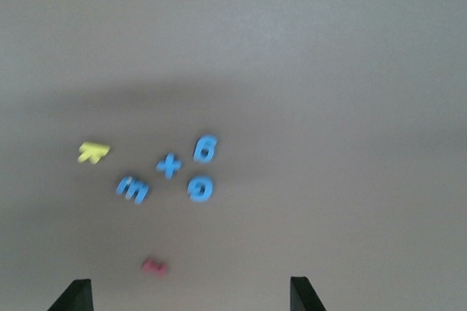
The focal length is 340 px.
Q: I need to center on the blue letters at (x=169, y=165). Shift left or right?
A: Left
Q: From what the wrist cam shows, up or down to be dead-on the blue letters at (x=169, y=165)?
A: Up
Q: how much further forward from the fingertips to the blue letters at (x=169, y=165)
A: Approx. 270 millimeters
